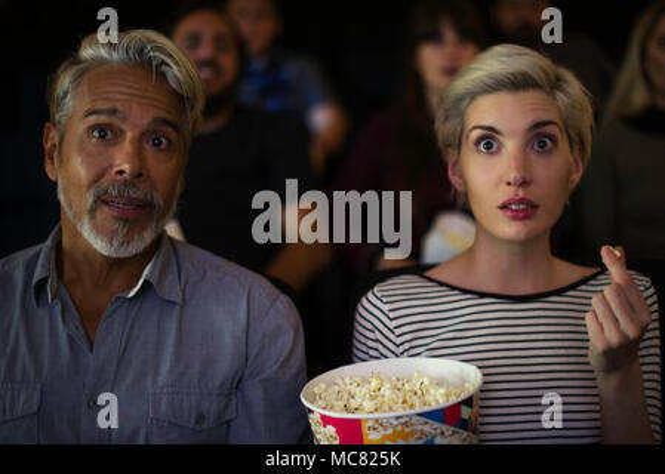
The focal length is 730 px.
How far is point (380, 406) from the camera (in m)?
1.058
